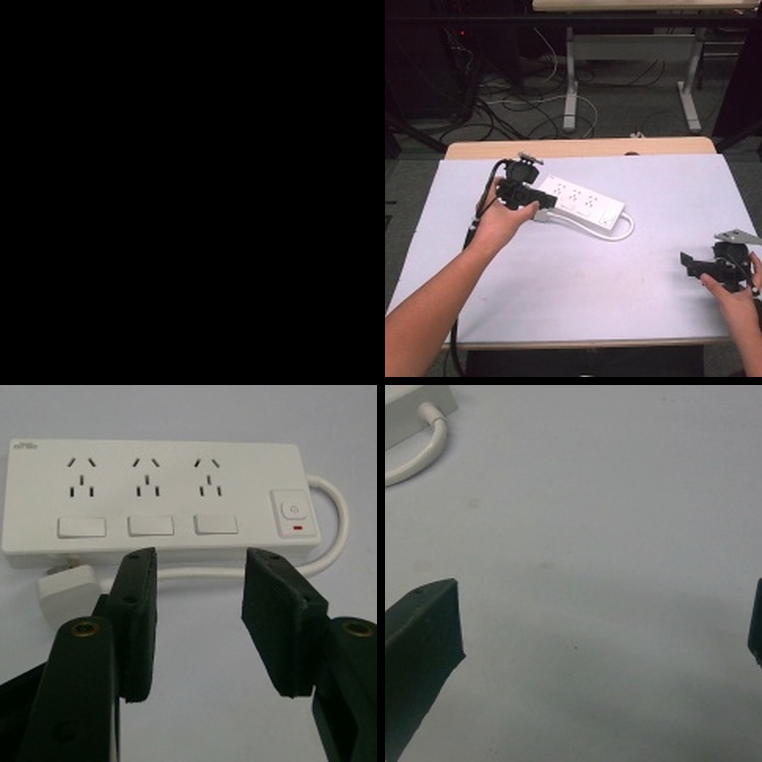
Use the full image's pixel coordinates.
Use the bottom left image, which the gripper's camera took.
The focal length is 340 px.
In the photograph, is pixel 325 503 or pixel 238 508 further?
pixel 325 503

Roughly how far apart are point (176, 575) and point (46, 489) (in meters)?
0.102

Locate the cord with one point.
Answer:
(214, 574)

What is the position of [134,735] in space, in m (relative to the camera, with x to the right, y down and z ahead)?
(-0.033, 0.098, 0.203)

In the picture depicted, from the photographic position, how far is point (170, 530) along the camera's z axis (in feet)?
0.735

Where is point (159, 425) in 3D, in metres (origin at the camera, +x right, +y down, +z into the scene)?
(-0.024, -0.123, 0.282)

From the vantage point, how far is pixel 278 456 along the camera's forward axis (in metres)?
0.260

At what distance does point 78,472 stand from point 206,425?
124 mm

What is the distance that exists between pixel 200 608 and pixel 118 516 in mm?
83

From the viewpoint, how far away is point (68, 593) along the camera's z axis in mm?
191

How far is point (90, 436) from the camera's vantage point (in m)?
0.268

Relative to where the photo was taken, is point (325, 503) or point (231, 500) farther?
point (325, 503)

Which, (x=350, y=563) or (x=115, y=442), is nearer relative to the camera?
(x=115, y=442)

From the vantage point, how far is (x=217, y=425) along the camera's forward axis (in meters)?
0.292

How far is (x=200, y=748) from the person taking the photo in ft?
0.681

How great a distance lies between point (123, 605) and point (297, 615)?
4.0cm

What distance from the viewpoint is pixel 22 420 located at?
0.263 metres

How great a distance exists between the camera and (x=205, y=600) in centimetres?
23.8

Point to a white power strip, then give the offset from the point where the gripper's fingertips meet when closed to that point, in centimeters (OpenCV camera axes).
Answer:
[159,495], offset (-2.6, -5.5, 12.0)
